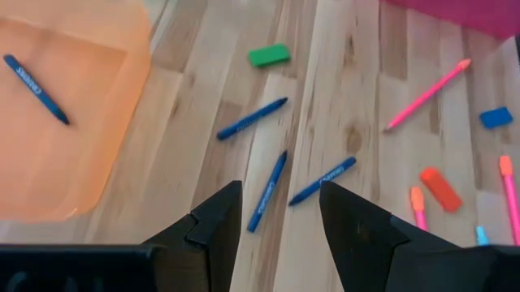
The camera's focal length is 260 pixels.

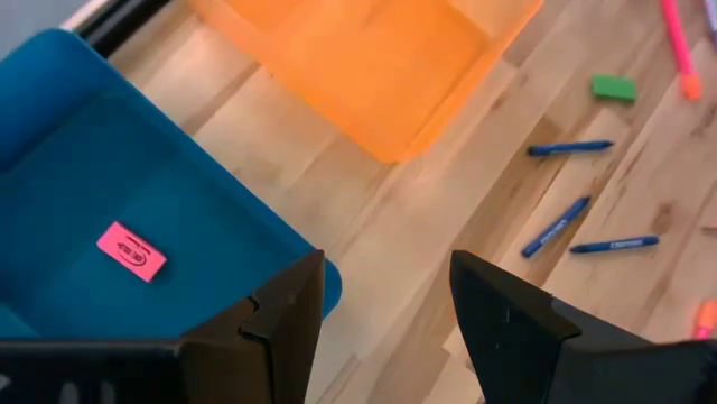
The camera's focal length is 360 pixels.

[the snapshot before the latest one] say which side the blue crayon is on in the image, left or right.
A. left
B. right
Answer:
B
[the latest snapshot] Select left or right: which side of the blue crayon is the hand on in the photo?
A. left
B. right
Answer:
A
